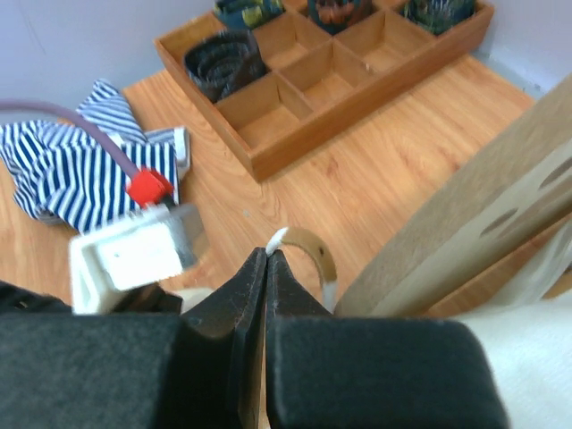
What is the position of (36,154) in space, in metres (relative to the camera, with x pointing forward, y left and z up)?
(0.392, 0.282, 0.066)

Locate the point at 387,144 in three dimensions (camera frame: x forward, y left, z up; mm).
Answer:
(387, -116, 76)

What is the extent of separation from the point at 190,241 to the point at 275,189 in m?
0.23

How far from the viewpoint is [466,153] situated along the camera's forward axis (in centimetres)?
36.7

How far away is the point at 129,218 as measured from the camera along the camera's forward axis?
0.501 ft

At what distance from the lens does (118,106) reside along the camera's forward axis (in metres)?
0.44

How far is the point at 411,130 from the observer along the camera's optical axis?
391mm

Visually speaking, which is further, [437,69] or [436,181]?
[437,69]

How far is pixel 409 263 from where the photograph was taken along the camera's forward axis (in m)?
0.11

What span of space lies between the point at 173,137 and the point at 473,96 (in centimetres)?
35.6

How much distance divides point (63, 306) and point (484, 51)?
1.744 feet

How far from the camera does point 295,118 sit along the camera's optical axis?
16.48 inches

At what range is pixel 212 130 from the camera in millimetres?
433

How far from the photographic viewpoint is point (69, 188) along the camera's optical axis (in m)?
0.34

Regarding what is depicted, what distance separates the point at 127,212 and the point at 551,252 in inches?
13.10

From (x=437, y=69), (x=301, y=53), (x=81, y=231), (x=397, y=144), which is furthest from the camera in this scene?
(x=301, y=53)

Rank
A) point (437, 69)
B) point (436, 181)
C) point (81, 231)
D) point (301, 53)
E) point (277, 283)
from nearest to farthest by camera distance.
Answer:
point (277, 283), point (81, 231), point (436, 181), point (437, 69), point (301, 53)

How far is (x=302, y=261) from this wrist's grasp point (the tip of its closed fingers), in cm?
18.6

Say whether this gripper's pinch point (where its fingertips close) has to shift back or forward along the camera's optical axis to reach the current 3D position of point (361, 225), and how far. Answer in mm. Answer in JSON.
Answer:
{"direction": "forward", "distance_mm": 194}

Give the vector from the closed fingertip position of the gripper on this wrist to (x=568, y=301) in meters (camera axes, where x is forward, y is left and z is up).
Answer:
(0.003, -0.132, -0.020)

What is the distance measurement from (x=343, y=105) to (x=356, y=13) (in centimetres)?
13.3

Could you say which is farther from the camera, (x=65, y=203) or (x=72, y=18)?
(x=72, y=18)

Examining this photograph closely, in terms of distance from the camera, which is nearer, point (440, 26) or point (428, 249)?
point (428, 249)

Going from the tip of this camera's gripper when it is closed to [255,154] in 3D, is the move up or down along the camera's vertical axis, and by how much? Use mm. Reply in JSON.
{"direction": "up", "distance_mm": 77}

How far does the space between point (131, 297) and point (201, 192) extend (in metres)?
0.22

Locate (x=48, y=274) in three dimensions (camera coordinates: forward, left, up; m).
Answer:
(0.360, 0.246, -0.066)

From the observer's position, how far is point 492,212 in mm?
104
